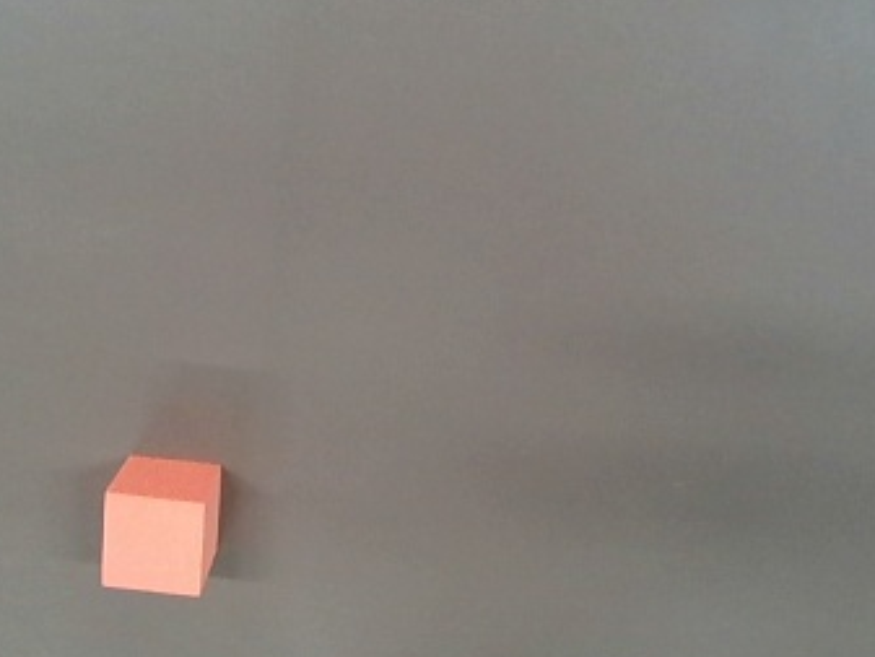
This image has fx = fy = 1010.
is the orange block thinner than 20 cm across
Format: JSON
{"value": true}
